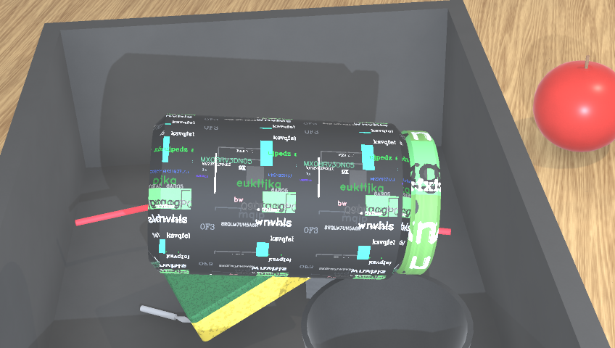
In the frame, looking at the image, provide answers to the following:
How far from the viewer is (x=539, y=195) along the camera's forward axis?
0.550 meters

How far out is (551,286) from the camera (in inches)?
19.66

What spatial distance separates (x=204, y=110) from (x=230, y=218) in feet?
0.939

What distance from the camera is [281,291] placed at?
614 millimetres

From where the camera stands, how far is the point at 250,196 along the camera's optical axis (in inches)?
19.67

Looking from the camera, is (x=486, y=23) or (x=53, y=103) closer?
(x=53, y=103)

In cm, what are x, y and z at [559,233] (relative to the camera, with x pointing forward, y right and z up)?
(52.3, 12.7, -3.0)

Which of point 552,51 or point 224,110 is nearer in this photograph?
point 224,110

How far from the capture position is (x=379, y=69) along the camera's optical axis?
0.764 m

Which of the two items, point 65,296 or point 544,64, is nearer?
point 65,296

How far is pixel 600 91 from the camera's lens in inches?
29.75

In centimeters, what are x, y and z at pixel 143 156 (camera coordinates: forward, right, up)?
(79.4, -12.5, 1.4)

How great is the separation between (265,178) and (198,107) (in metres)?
0.283

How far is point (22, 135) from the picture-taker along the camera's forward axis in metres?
0.617

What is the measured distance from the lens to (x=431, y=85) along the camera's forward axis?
2.540 feet

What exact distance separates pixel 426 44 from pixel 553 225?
259 millimetres

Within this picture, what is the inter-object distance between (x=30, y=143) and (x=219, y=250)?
175 millimetres
